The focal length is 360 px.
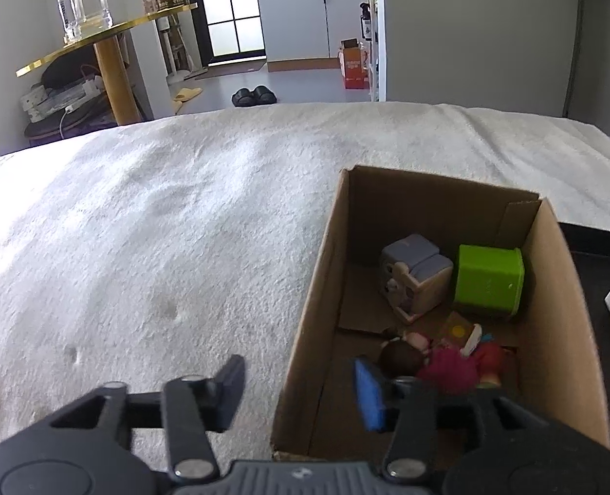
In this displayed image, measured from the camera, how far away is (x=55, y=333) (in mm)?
275

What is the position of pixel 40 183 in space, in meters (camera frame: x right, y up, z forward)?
(-0.506, 0.135, 0.554)

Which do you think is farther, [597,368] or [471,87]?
[471,87]

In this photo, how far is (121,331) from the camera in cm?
26.9

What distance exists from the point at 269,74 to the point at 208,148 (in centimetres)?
215.7

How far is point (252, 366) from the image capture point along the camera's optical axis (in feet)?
0.774

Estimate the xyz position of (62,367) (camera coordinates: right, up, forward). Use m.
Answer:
(-0.209, -0.099, 0.247)

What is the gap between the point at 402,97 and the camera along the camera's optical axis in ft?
4.626

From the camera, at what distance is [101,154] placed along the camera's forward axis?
23.36 inches

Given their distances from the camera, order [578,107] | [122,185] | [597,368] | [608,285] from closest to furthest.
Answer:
[597,368], [608,285], [122,185], [578,107]

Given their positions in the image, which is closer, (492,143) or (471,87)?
(492,143)

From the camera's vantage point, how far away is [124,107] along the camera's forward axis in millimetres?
892

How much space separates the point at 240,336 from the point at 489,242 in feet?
0.645

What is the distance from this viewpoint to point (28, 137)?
1.097 m

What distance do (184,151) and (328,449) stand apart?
1.634ft

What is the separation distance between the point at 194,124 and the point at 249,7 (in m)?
2.565

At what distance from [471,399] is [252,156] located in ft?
1.545

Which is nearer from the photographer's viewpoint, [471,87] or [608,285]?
[608,285]

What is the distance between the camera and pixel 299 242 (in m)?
0.335

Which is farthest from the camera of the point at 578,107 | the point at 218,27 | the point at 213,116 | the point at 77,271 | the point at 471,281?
the point at 218,27

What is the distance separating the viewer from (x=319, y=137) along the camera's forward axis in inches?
20.77

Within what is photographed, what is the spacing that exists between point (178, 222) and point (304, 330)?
281mm

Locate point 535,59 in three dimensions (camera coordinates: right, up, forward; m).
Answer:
(0.985, 0.829, 1.165)
